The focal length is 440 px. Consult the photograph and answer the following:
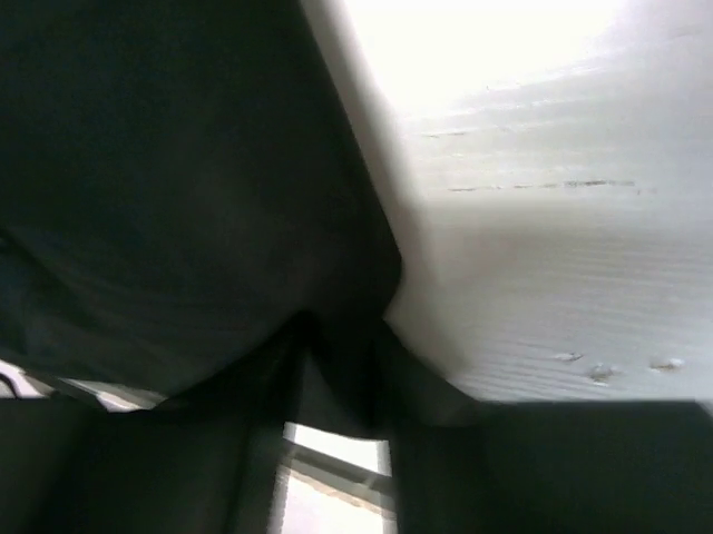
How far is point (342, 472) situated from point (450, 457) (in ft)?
0.72

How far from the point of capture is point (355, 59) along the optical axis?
0.308ft

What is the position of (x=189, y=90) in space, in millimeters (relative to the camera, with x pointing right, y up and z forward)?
(-43, 47, 112)

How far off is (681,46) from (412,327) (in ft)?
0.31

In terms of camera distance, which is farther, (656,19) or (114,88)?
(114,88)

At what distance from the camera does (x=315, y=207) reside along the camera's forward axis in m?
0.12

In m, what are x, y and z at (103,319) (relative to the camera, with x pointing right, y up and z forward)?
(-0.124, -0.023, 0.211)

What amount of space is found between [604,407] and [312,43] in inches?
3.53

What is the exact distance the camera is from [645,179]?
0.08 m

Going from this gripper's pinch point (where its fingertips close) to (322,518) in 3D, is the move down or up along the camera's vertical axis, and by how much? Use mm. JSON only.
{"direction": "down", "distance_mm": 148}

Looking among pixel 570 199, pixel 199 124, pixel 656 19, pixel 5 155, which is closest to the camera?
pixel 656 19

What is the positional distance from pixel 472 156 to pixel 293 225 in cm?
5.3

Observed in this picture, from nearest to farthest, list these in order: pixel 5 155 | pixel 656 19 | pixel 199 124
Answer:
pixel 656 19
pixel 199 124
pixel 5 155

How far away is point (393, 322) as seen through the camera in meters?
0.14

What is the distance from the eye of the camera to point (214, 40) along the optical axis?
0.10 metres

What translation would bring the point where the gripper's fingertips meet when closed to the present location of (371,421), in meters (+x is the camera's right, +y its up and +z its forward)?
(0.012, -0.038, 0.013)

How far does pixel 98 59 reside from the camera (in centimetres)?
11.8

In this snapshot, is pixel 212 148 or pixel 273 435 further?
pixel 212 148

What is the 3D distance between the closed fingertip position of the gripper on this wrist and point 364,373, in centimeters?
2.0

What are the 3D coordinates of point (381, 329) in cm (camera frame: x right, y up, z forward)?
(0.7, -1.7, 13.0)

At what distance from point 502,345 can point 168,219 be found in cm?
11.4

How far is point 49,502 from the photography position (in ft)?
0.10

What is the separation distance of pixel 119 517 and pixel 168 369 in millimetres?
194

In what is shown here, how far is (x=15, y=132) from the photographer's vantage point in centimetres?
15.3

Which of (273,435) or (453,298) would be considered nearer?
(273,435)

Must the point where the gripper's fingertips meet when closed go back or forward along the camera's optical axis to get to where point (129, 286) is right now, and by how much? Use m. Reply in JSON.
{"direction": "forward", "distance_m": 0.032}

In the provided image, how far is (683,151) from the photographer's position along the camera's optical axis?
0.08 metres
